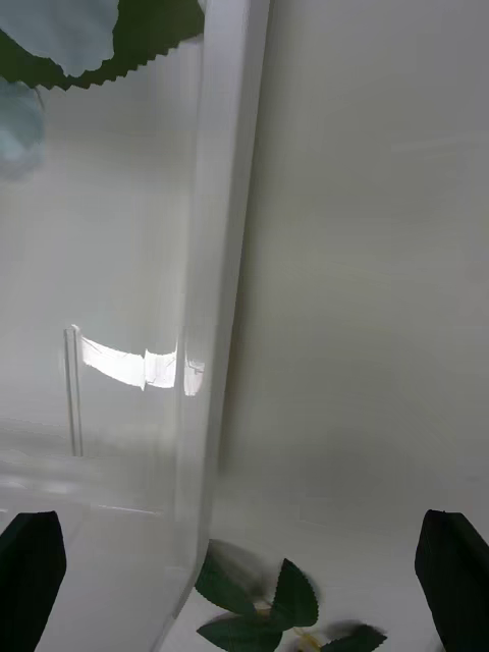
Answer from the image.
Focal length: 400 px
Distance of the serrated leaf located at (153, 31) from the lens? It's roughly 13.6 centimeters from the lens.
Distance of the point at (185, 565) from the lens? It's roughly 19.5 centimeters from the lens.
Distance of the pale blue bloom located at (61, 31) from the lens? It's roughly 9.7 centimeters from the lens.
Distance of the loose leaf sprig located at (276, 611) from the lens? It's roughly 25.3 centimeters from the lens.
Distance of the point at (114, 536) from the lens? It's roughly 20.9 centimeters from the lens.
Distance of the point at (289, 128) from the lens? It's roughly 15.9 centimeters from the lens.
